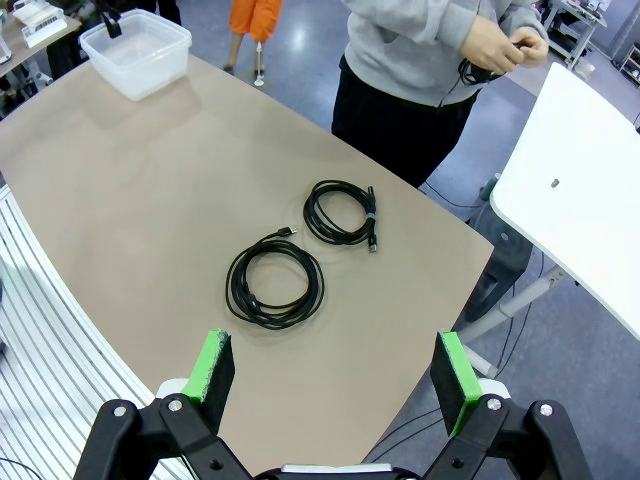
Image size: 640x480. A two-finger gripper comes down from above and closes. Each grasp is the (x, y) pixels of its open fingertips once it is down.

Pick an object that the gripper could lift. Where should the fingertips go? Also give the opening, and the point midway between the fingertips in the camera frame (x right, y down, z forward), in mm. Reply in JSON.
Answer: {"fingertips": [[223, 296], [255, 274]], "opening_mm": 62, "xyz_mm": [-128, 59, 560]}

